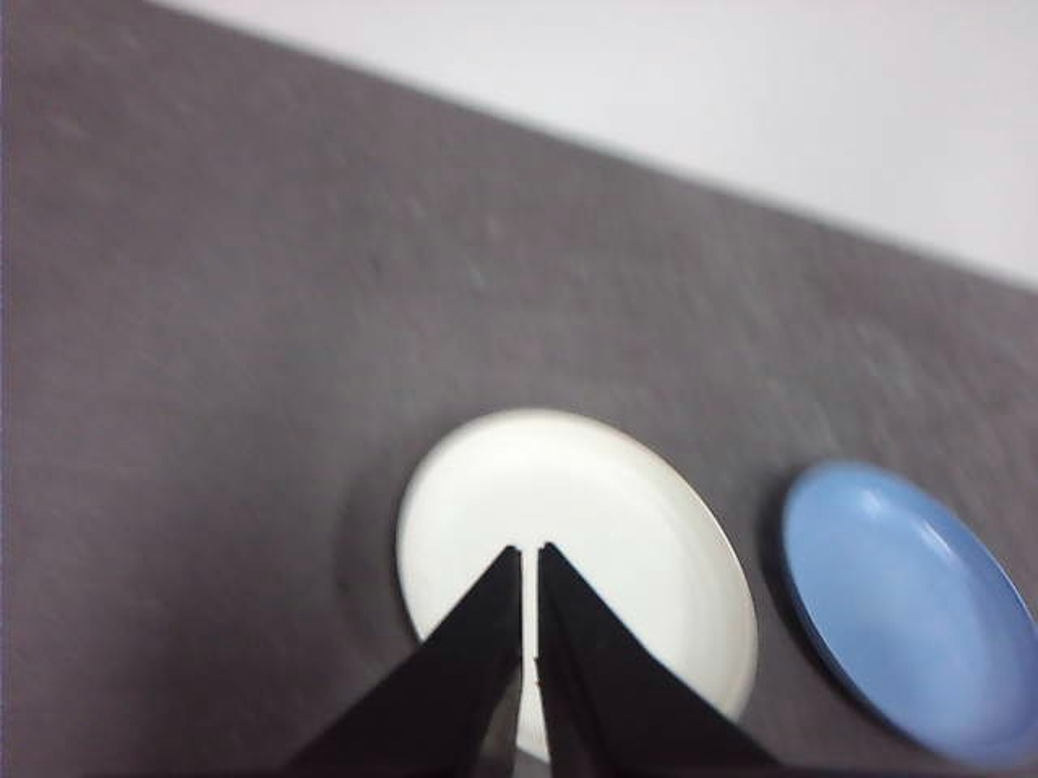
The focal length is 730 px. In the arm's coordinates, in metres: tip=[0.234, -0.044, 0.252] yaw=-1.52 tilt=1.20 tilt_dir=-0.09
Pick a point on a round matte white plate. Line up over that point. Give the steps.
Round matte white plate: pixel (626, 517)
Spot straight below the gripper: below the image
Error right in the image ≈ 0.144 m
Error up in the image ≈ 0.205 m
Image right, in the arm's axes = (cos(yaw), sin(yaw)) = (cos(-1.52), sin(-1.52)) = (0.051, -0.999)
Image up, in the arm's axes = (-sin(yaw), cos(yaw)) = (0.999, 0.051)
Move = error right * image right + error up * image up = 0.144 * (0.051, -0.999) + 0.205 * (0.999, 0.051) = (0.212, -0.133) m
New position = tip + move = (0.234, -0.044) + (0.212, -0.133) = (0.446, -0.177) m
Length of the move = sqrt(0.212^2 + (-0.133)^2) = 0.250 m
Already lined up (within 0.02 m)? 0.250 >= 0.02, so no
